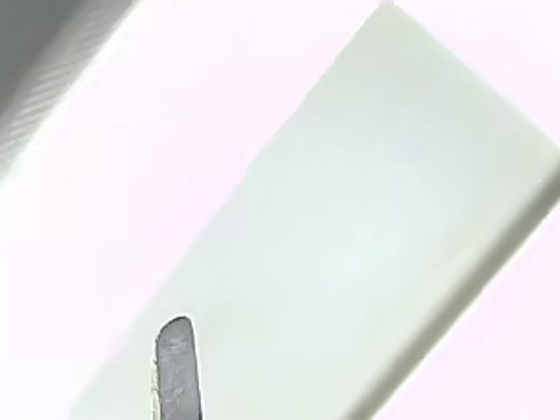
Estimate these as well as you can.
viewer distance to the point at <393, 104>	211 mm
which nearer the point at <360, 174> vs the point at <157, 78>	the point at <157, 78>
the point at <194, 104> z-depth	185 mm
the point at <286, 17> distance to camera	185 mm
dist the point at <194, 104> to the point at <247, 50>	11 mm
true distance the point at <360, 174> to the point at <157, 78>	52 mm
depth reading for the point at <439, 234>	242 mm
the point at <247, 50> z distance from camera	185 mm
